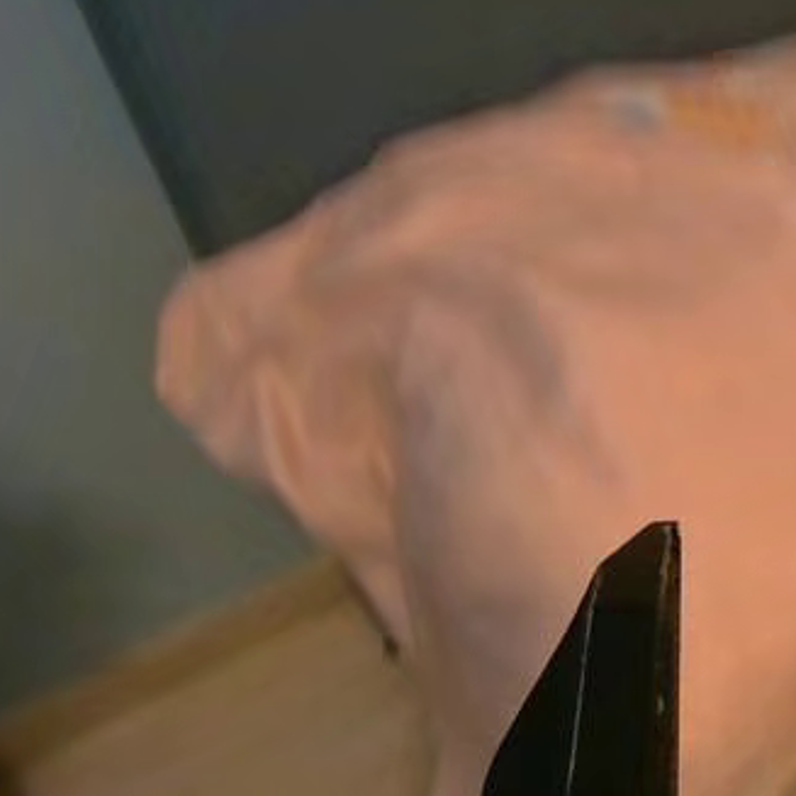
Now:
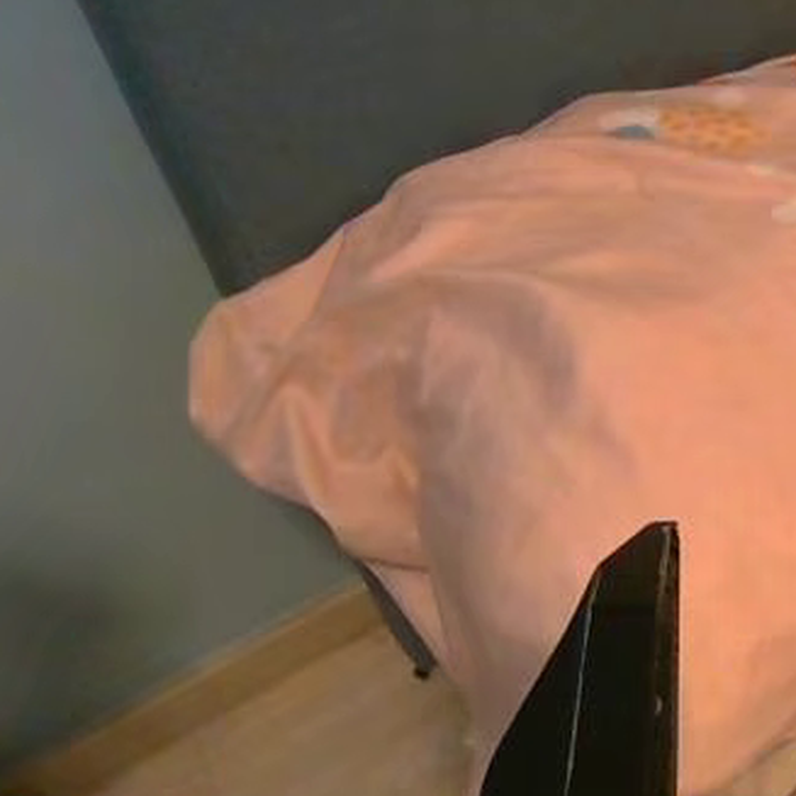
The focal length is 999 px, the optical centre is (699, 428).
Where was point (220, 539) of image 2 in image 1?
[189, 507]
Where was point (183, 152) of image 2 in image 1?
[160, 111]
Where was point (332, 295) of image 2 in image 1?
[312, 271]
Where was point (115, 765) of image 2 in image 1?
[72, 731]
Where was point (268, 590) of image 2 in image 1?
[238, 561]
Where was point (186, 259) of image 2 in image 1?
[162, 220]
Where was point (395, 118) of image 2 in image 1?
[388, 87]
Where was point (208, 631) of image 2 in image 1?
[173, 600]
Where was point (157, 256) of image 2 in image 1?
[131, 216]
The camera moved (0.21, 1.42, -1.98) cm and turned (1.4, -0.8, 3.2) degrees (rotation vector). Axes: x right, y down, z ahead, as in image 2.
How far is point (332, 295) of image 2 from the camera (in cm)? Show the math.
Match in image 1: (312, 271)
Lens distortion: small
With the camera's turn undone = (312, 271) rotated by (-1.4, 0.8, -3.2) degrees = (322, 318)
Parallax in y = 318 - 295 = 23 px
Pixels from centre = 318 - 428 = -110 px
Depth = (focal length * move down - pixels from centre * move ahead) / parallax = (999 * 1.42 - (-110) * (-1.98)) / 23 = (1418.58 - 217.8) / 23 = 1200.78 / 23 = 52.2 cm
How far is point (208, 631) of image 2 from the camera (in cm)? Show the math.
Match in image 1: (173, 600)
Lens distortion: small
With the camera's turn undone = (173, 600) rotated by (-1.4, 0.8, -3.2) degrees = (199, 653)
Parallax in y = 653 - 631 = 22 px
Pixels from centre = 653 - 428 = 225 px
Depth = (focal length * move down - pixels from centre * move ahead) / parallax = (999 * 1.42 - 225 * (-1.98)) / 22 = (1418.58 - (-445.5)) / 22 = 1864.08 / 22 = 84.7 cm
